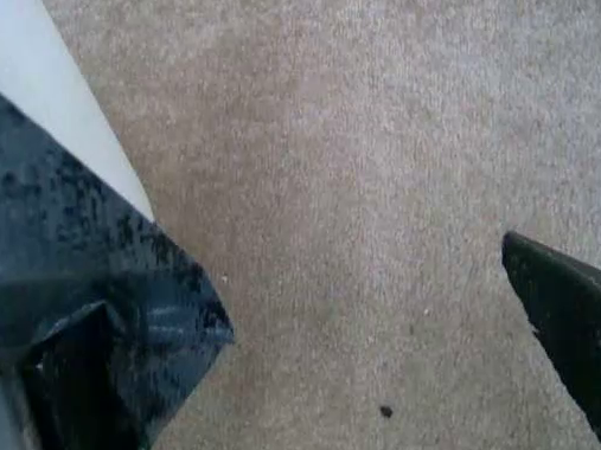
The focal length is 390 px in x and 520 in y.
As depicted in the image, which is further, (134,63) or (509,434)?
(134,63)

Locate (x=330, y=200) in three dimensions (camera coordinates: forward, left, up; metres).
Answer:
(0.278, -0.021, 0.013)

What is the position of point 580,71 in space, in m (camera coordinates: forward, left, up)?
(0.295, -0.210, 0.086)

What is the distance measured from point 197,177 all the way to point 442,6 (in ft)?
0.750

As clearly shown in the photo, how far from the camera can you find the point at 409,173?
28.0 centimetres

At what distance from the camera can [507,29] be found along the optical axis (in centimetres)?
31.3

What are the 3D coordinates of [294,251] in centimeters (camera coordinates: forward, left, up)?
(26.8, 0.5, -1.4)

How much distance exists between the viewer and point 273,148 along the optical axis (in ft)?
0.971

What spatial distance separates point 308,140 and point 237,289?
101 mm

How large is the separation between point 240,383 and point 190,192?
11.4 centimetres

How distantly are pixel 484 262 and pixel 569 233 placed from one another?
0.191ft

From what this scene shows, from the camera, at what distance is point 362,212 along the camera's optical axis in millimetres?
273

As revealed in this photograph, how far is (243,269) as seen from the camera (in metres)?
0.267

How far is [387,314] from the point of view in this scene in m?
0.250

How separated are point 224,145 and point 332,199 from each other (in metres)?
0.092

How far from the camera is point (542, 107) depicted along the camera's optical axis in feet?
0.946

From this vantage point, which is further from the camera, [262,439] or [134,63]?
[134,63]

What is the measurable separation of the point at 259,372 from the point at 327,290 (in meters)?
0.060

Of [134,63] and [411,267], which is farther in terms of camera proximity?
[134,63]

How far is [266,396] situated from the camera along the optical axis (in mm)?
238

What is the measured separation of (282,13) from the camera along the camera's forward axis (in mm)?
339
